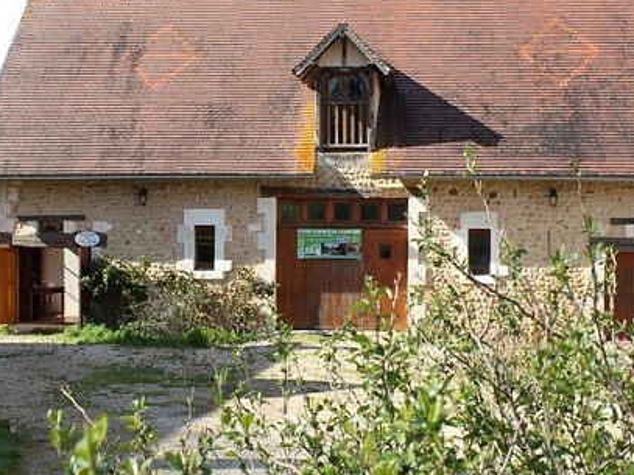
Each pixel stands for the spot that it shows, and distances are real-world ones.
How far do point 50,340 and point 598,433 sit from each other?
13.4 m

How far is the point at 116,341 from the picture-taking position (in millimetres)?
14600

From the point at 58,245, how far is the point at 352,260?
4842mm

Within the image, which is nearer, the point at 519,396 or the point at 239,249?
the point at 519,396

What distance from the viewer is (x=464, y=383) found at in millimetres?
2734

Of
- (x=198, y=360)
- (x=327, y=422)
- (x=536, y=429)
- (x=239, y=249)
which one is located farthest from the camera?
(x=239, y=249)

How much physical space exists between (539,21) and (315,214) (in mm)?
5553

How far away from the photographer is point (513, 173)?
48.5 feet

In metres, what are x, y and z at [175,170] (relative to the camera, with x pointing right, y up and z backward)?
(-2.28, 1.08, -15.44)

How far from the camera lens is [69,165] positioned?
15.7 m

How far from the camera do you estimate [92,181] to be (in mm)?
15841

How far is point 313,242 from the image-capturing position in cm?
1567

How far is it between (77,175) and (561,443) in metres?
13.7

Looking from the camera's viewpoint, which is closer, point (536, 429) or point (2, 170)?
point (536, 429)

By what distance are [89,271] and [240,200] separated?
2.73 meters

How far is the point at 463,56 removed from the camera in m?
16.7

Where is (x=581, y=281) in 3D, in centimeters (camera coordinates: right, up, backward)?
(373, -61, -1344)

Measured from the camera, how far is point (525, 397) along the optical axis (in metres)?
2.73

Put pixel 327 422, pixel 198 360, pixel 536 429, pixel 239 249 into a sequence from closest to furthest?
pixel 536 429
pixel 327 422
pixel 198 360
pixel 239 249

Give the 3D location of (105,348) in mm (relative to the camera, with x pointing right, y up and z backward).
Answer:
(-3103, -1621, -14069)

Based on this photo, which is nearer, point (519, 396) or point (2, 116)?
point (519, 396)

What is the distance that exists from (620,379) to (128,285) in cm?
1362

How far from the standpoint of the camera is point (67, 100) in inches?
663
